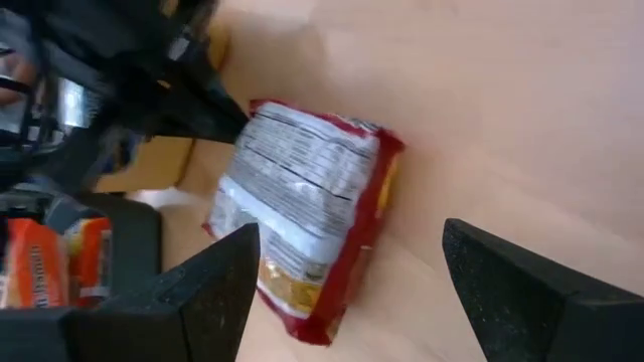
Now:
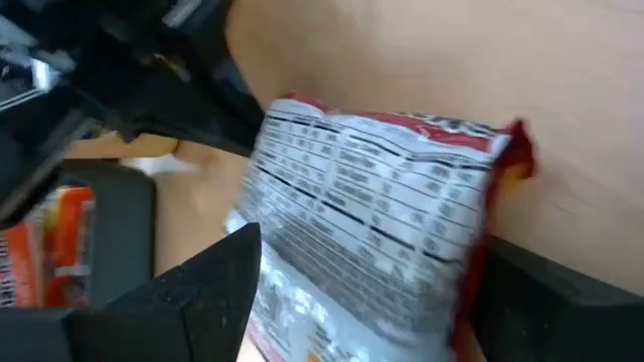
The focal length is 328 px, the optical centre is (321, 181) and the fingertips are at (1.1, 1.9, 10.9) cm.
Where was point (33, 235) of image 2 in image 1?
[62, 260]
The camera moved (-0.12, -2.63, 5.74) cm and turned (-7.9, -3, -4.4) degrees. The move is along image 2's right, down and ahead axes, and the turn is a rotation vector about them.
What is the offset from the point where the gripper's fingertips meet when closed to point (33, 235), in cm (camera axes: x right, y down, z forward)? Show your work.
In image 1: (62, 260)
Lens distortion: small
Corrected for the turn = (62, 260) rotated by (7.9, 3, 4.4) degrees = (90, 193)
Disparity in x = 90 - 33 = 57 px
Pixels from centre = 90 - 321 = -231 px
Depth = (focal length * move right - pixels from centre * move ahead) / disparity = (328 * (-0.12) - (-231) * 5.74) / 57 = (-39.36 - (-1325.94)) / 57 = 1286.58 / 57 = 22.6 cm
Right of the camera: about -20.1 cm
Down from the camera: about 3.8 cm
From the fingertips = (right, down, depth) - fingertips = (-20.1, 3.8, 22.6) - (1.1, 1.9, 10.9) = (-21.2, 1.9, 11.7) cm
Is that point where the fingertips would close? no
